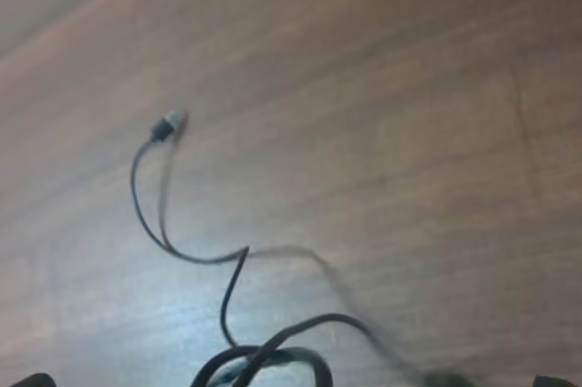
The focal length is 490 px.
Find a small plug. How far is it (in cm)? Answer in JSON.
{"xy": [170, 123], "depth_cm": 46.2}
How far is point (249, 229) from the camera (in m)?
0.394
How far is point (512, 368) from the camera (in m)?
0.287
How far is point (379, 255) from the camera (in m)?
0.340
